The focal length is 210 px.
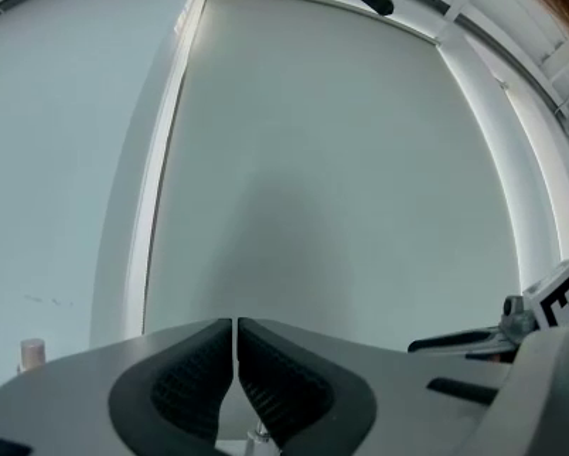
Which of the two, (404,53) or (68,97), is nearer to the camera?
(68,97)

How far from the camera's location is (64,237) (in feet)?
0.808

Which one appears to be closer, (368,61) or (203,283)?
(203,283)

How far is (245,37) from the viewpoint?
697 mm

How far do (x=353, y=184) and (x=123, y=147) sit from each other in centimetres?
58.7

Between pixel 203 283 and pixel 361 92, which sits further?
pixel 361 92

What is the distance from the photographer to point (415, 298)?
59.5cm

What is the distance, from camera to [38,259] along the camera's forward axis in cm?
22.3

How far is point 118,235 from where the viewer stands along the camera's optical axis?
320mm

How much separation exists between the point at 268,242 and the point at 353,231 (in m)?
0.236

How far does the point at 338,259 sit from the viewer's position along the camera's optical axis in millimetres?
552

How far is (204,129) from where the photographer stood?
541mm

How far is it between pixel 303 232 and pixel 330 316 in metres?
0.214

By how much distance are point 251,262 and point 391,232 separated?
415 mm

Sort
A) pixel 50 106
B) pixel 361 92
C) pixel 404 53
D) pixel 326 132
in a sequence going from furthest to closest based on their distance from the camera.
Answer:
pixel 404 53
pixel 361 92
pixel 326 132
pixel 50 106

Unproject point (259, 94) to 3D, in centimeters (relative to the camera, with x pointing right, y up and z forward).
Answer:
(-6.5, 43.8, 62.4)

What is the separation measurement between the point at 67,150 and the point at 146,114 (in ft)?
0.646

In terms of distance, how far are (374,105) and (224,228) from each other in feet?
2.397

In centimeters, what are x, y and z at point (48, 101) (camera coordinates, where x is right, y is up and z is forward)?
(-57.4, 32.5, 27.8)

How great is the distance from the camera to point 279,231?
526mm

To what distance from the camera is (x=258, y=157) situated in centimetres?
56.1

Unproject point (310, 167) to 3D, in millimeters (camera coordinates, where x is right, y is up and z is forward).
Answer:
(77, 168, 596)

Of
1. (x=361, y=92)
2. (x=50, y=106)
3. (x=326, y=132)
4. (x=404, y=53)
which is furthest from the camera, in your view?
(x=404, y=53)
